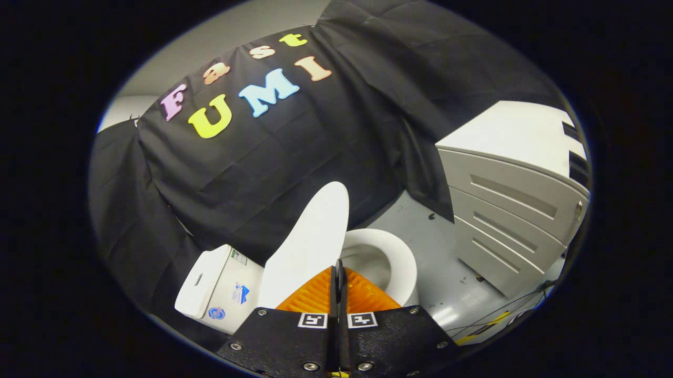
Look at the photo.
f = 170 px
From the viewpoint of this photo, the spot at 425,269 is 61 centimetres away.
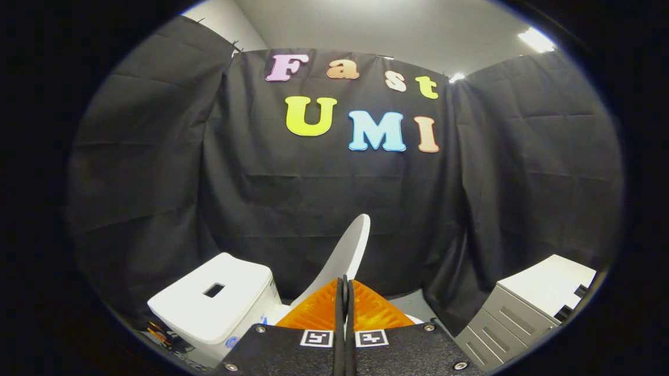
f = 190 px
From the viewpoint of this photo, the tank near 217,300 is 27 centimetres away.
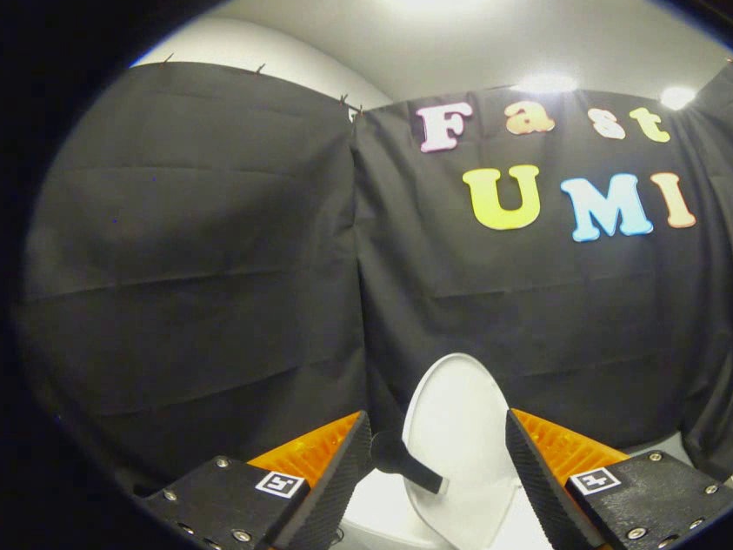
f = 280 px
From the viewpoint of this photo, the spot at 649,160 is 73 centimetres away.
